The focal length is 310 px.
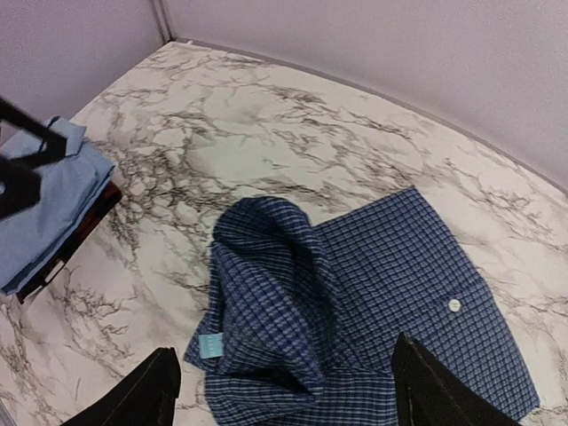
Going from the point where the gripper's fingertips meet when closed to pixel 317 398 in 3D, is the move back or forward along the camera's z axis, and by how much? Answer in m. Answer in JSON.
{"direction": "forward", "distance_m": 0.083}

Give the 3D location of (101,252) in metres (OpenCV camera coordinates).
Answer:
(-0.222, 0.052, 0.342)

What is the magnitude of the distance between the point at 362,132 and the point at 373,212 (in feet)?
0.47

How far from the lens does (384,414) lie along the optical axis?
0.21 m

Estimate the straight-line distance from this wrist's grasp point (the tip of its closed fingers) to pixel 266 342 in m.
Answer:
0.10

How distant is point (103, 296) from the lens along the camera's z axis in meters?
0.31

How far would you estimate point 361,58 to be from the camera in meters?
0.45

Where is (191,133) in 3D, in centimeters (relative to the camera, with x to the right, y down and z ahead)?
(-12.9, -11.7, 43.9)

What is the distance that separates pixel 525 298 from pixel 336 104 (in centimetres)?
38.7

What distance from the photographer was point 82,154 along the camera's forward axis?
0.36m

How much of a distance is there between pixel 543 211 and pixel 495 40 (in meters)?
0.25

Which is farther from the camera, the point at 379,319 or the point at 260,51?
the point at 260,51

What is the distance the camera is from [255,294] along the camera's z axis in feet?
0.68

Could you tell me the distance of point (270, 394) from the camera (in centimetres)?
18.9

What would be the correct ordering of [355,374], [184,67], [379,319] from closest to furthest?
[355,374]
[379,319]
[184,67]

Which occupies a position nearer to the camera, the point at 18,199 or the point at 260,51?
the point at 18,199

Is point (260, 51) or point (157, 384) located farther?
point (260, 51)

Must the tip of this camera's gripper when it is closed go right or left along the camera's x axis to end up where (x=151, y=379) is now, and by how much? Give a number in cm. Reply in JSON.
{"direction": "left", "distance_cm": 3.7}

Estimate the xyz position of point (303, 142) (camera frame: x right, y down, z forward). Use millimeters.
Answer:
(37, -95, 413)

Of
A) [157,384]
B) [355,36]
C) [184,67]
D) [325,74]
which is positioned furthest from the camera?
[184,67]

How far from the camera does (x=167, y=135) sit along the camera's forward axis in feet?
1.45

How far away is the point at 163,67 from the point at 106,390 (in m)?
0.58

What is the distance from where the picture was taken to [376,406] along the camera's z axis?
0.703ft

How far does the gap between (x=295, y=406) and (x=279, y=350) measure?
1.77 inches

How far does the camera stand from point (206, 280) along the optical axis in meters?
0.32

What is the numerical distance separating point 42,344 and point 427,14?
26.25 inches

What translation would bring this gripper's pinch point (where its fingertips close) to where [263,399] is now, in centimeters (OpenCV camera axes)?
(-1.1, 8.4, 9.8)
